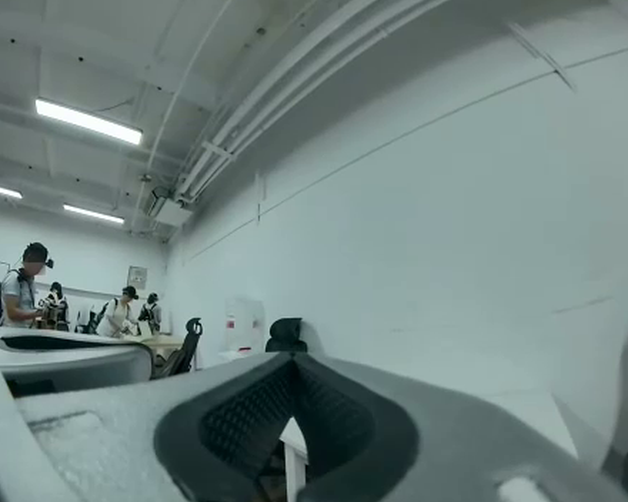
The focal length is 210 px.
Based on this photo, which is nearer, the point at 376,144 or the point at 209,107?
the point at 376,144

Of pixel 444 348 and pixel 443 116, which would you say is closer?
pixel 444 348

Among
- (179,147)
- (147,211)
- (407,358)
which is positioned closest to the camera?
(407,358)

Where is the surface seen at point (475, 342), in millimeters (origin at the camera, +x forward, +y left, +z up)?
(763, -681, -386)

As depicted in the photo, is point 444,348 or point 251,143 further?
point 251,143

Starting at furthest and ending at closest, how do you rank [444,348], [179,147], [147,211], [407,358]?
[147,211], [179,147], [407,358], [444,348]

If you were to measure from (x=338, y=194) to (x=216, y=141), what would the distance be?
4.361 feet

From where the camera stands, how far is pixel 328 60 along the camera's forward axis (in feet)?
3.801

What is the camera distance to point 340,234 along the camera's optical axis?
1361mm

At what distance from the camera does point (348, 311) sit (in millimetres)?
1214

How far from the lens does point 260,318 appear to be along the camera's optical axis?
1.742 m

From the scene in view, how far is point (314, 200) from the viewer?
158.5 centimetres

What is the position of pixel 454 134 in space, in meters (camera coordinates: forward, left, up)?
(0.958, -0.756, 0.604)

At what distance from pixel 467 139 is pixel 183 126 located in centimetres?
316.9

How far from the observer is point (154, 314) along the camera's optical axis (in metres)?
3.517

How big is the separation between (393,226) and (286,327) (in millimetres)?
908

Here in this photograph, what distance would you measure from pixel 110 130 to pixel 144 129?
1.053 m

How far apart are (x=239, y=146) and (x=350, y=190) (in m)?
1.262

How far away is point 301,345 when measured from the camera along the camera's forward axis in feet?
3.987

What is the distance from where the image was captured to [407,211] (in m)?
1.091

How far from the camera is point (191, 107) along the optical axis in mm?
2162

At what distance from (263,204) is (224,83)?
5.356ft

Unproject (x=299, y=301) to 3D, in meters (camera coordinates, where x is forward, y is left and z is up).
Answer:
(1.494, 0.103, -0.358)
